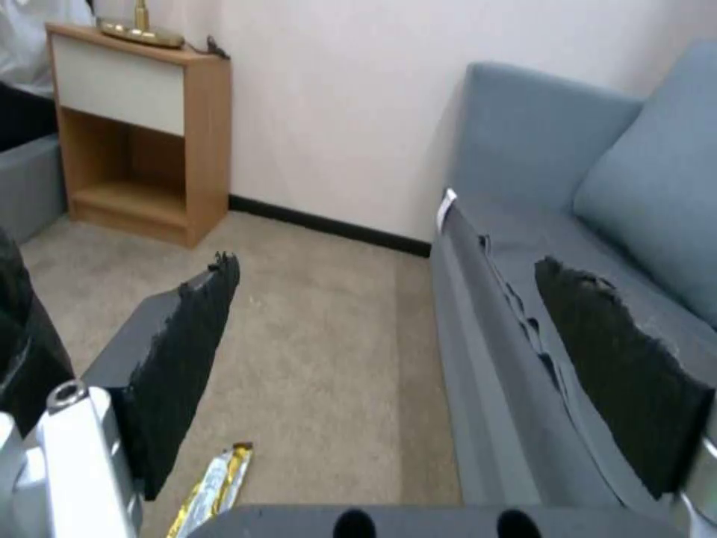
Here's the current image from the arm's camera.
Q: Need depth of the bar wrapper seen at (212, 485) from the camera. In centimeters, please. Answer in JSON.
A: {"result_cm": 60}
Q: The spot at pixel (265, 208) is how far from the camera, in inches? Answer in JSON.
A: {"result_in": 58}
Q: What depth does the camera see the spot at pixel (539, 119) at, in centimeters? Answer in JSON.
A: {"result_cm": 117}
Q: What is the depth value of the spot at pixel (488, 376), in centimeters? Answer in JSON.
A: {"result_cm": 62}
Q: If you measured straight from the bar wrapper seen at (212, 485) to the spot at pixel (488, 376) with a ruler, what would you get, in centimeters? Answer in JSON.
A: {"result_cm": 48}
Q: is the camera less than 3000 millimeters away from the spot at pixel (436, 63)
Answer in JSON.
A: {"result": true}
